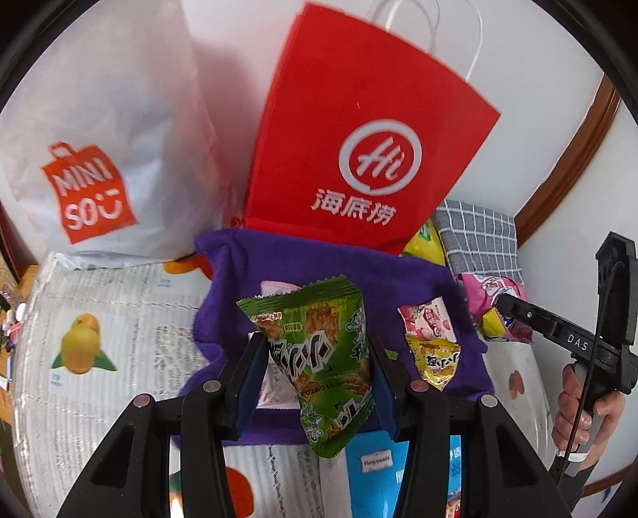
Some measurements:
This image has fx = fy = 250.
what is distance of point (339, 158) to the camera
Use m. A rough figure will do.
around 0.20 m
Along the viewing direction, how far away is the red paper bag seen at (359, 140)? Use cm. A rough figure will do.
around 19 cm
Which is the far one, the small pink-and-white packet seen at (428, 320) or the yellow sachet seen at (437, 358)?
the small pink-and-white packet
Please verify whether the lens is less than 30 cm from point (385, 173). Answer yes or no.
yes
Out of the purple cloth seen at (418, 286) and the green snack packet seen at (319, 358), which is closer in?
the green snack packet
